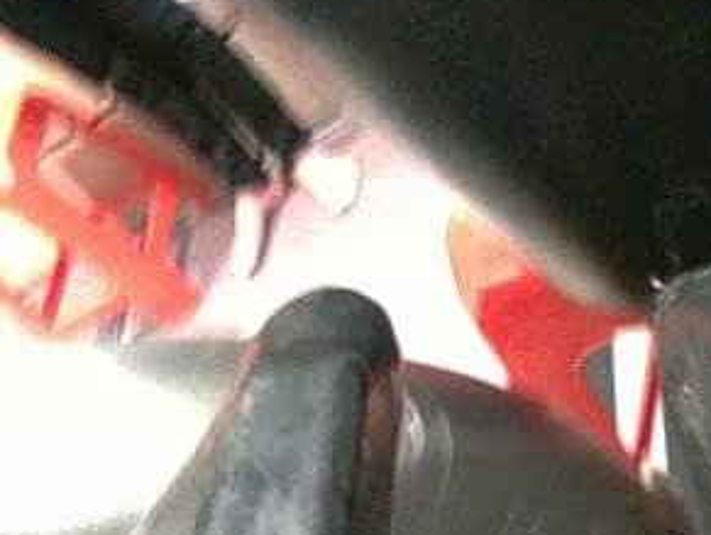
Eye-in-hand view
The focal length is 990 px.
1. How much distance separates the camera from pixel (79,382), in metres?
0.309 metres
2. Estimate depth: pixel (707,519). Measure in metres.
0.087 metres
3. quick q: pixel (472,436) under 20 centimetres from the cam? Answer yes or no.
no
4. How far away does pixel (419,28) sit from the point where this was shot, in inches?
11.1 inches
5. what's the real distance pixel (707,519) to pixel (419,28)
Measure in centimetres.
21.6 centimetres
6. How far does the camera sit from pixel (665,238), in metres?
0.359 metres
